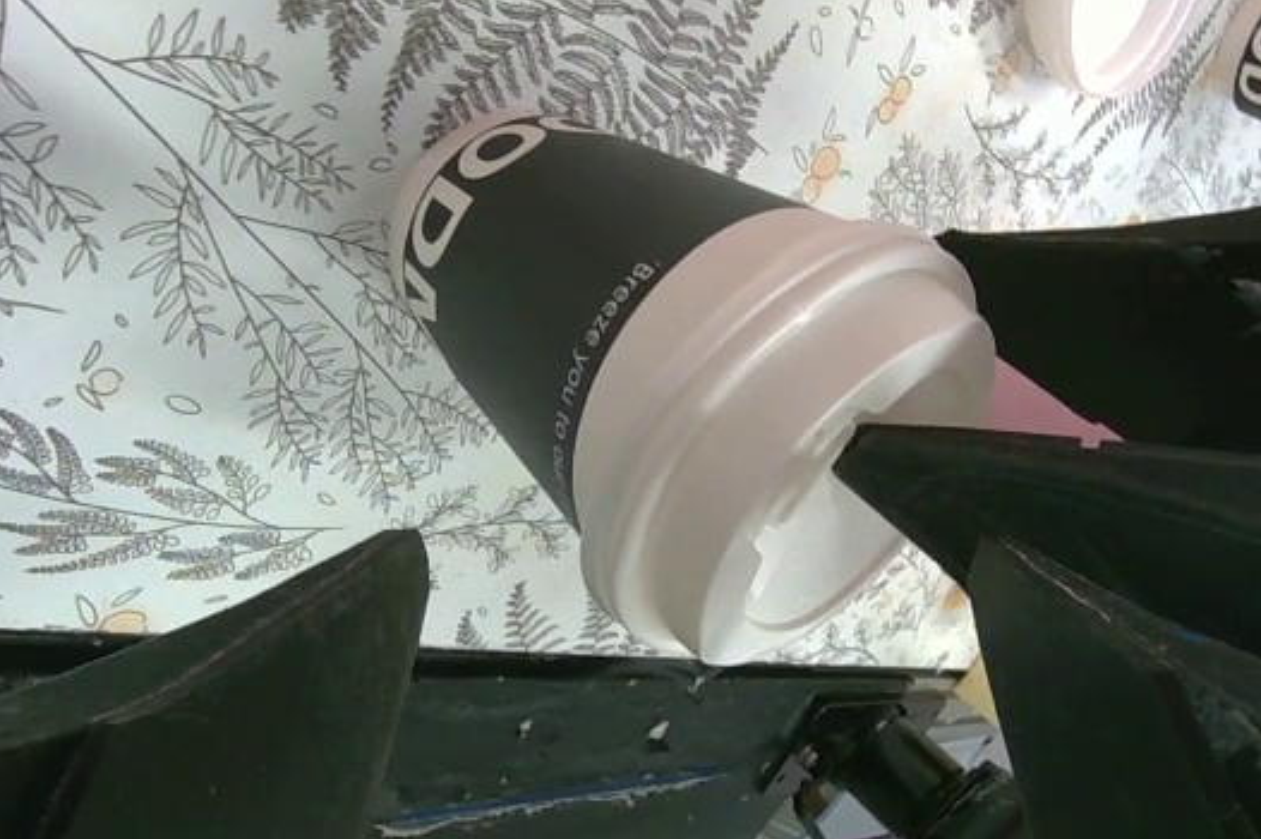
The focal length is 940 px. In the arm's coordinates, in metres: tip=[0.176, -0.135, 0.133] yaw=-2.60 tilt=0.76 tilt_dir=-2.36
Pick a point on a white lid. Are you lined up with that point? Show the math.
White lid: at (804, 327)
Spot straight below the gripper: (699, 558)
Offset right in the image ≈ 0.024 m
Offset up in the image ≈ 0.032 m
Image right, in the arm's axes = (cos(yaw), sin(yaw)) = (cos(-2.60), sin(-2.60)) = (-0.857, -0.516)
Image up, in the arm's axes = (-sin(yaw), cos(yaw)) = (0.516, -0.857)
Move = offset right × image right + offset up × image up = 0.024 × (-0.857, -0.516) + 0.032 × (0.516, -0.857) = (-0.004, -0.040) m
Goal = tip + move = (0.176, -0.135) + (-0.004, -0.040) = (0.172, -0.175) m
Distance to move = √((-0.004)² + (-0.040)²) = 0.040 m
Lined up (within 0.02 m)? 0.040 ≥ 0.02, so no
